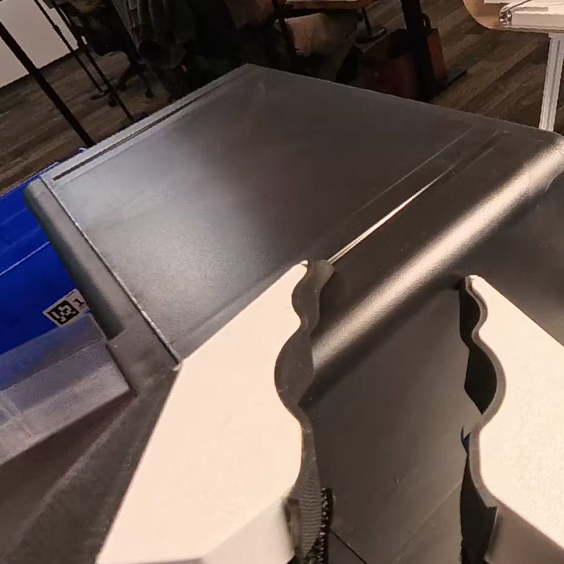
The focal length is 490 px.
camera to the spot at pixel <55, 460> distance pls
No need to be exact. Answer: 48 cm.
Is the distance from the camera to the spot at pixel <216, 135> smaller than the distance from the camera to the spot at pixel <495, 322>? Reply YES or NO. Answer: NO.
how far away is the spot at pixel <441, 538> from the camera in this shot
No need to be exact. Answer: 22 cm.
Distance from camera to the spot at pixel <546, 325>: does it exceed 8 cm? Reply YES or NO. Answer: YES.
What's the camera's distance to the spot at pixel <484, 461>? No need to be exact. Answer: 7 cm.
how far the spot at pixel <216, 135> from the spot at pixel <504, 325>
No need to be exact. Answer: 21 cm.
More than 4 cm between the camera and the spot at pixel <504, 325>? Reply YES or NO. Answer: YES.
